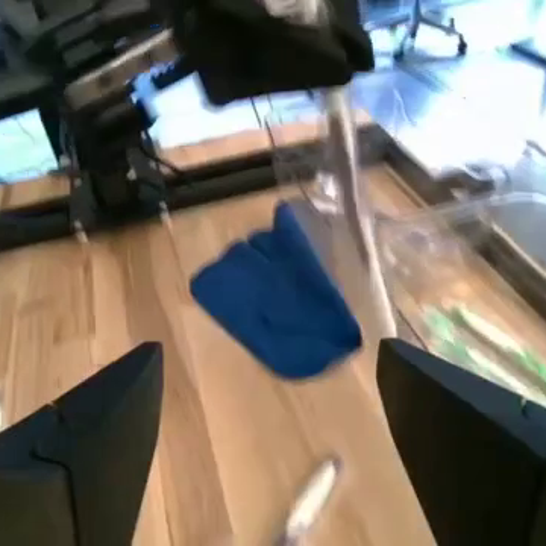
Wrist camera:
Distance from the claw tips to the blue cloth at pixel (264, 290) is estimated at 40.0 cm.
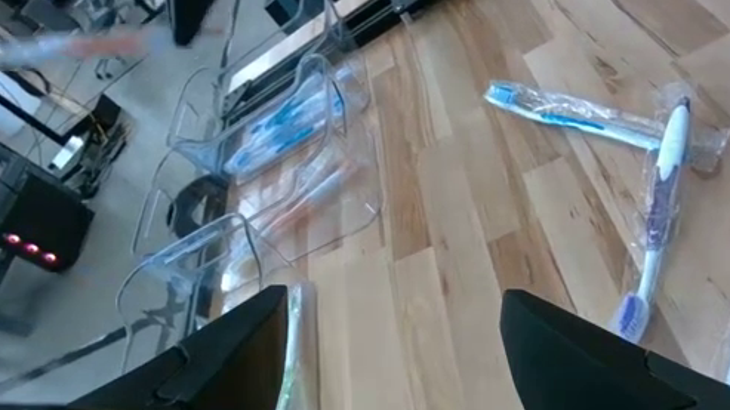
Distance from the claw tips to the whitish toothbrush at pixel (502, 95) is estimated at 40.1 cm.
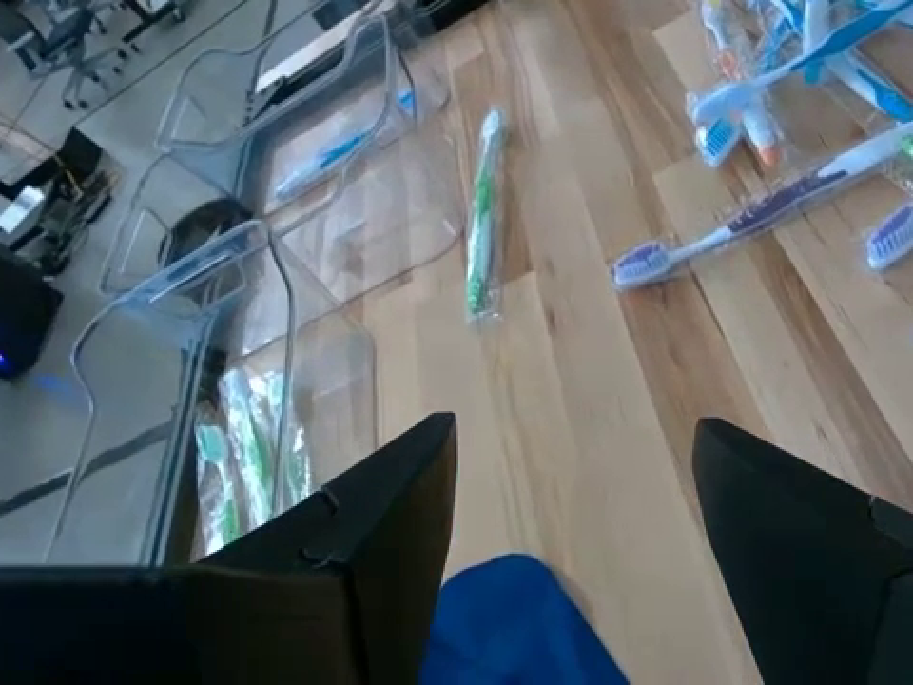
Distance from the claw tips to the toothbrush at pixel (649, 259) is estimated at 23.6 cm.
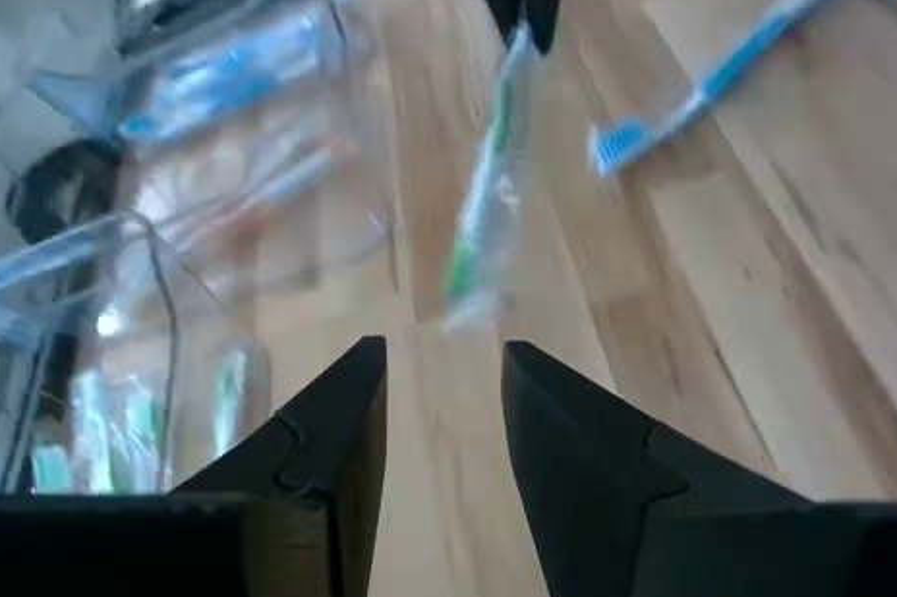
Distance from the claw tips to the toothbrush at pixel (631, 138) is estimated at 23.9 cm.
